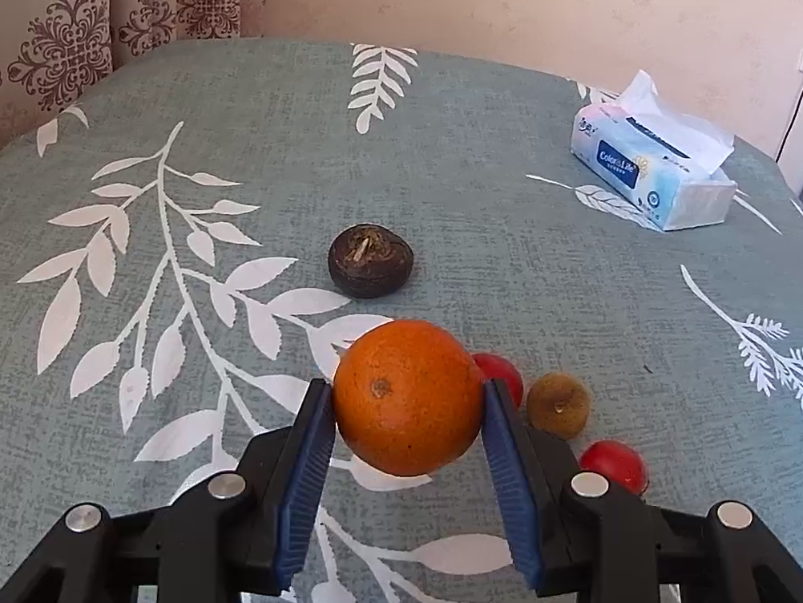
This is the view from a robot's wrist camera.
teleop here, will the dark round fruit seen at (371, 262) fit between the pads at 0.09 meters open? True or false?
True.
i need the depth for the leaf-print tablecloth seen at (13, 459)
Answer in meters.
0.127 meters.
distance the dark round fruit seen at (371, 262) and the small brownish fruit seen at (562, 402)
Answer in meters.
0.105 meters.
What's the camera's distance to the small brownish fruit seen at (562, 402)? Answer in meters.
0.177 meters.
